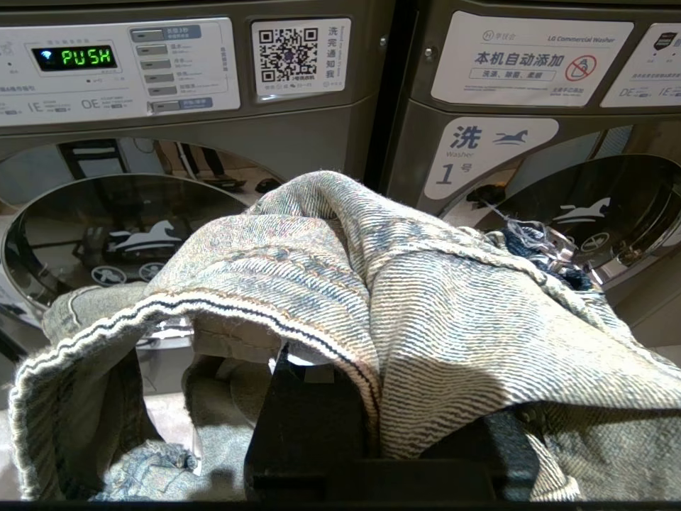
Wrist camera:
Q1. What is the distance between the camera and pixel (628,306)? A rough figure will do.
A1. 114 centimetres

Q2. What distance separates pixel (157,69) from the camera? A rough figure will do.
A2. 45 centimetres

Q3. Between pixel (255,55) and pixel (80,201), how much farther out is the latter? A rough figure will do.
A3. 12 centimetres

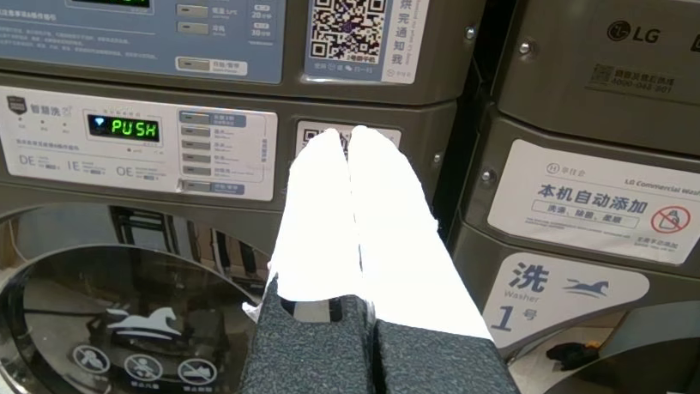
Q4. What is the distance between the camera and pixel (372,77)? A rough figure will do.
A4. 50 centimetres

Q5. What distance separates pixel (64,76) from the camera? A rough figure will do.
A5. 49 centimetres

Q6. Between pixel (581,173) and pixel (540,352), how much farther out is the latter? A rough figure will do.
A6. 15 centimetres

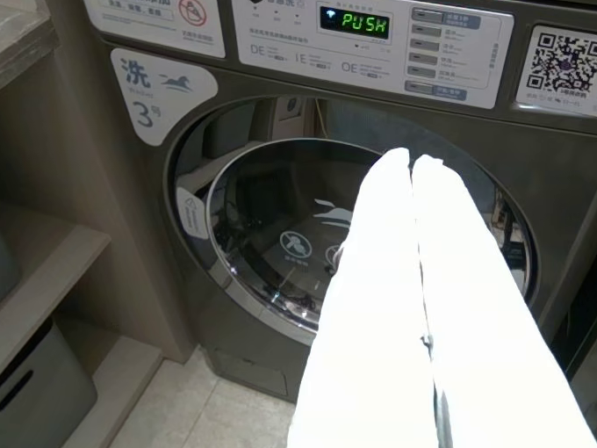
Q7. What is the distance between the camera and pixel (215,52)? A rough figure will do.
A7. 64 centimetres

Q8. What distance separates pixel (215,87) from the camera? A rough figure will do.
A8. 68 centimetres

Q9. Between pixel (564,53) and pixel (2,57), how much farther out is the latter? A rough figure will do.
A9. 18 centimetres

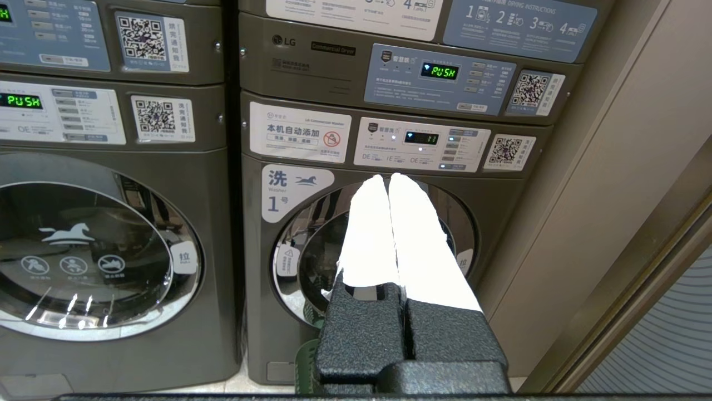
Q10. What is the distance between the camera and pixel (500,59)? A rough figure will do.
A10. 65 centimetres

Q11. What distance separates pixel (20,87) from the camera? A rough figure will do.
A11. 58 centimetres

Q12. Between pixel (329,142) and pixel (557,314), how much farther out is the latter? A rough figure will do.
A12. 42 centimetres

